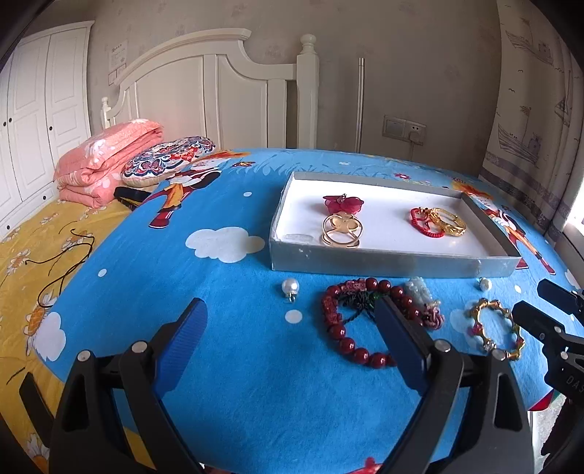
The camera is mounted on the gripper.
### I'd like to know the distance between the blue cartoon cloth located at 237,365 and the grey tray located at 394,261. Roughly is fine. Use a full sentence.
A straight line from the blue cartoon cloth located at 237,365 to the grey tray located at 394,261 would be 6 inches long.

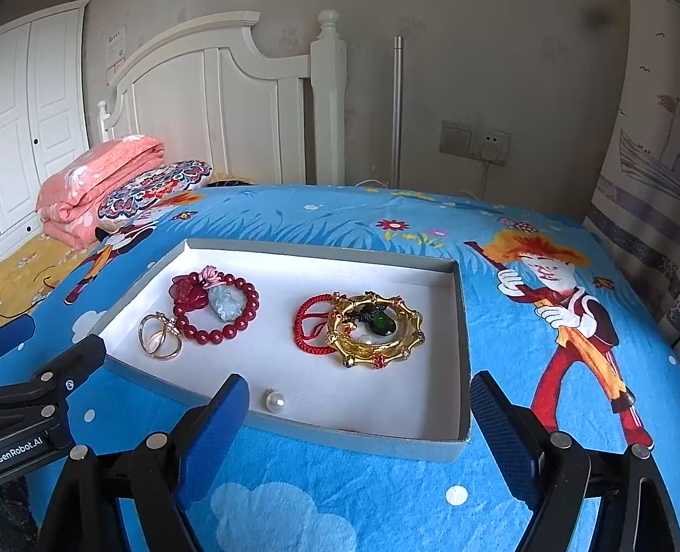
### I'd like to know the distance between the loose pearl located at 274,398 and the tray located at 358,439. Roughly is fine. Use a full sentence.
A straight line from the loose pearl located at 274,398 to the tray located at 358,439 would be 3 inches long.

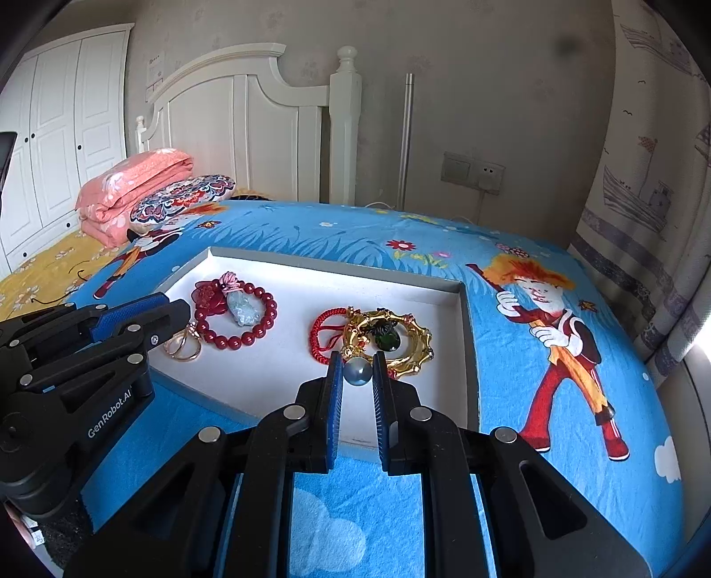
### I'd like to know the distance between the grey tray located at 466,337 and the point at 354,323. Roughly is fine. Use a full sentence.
A straight line from the grey tray located at 466,337 to the point at 354,323 would be 4 inches long.

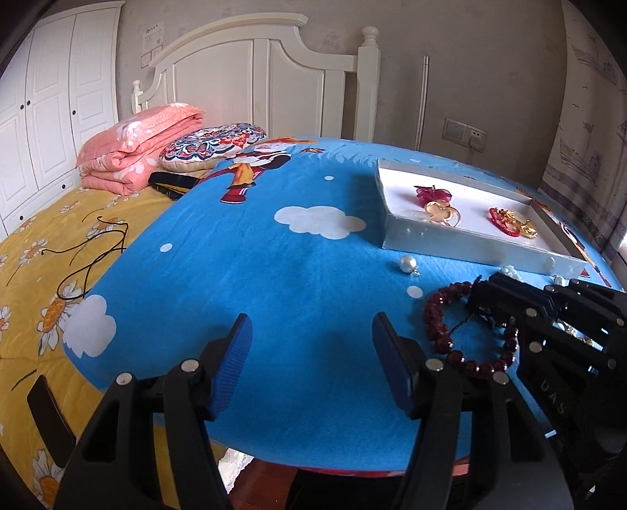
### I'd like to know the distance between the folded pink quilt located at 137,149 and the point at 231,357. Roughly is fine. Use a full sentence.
A straight line from the folded pink quilt located at 137,149 to the point at 231,357 would be 39 inches long.

